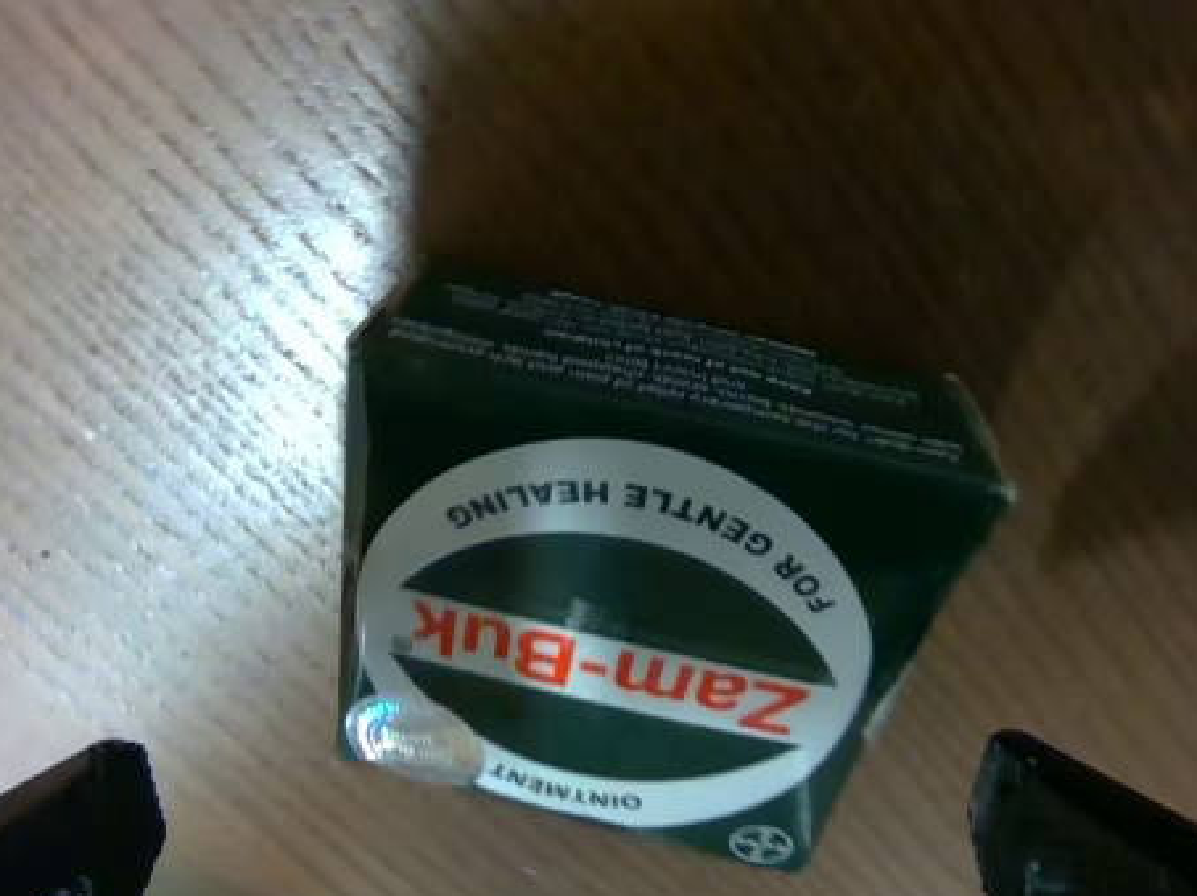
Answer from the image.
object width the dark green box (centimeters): 5.9
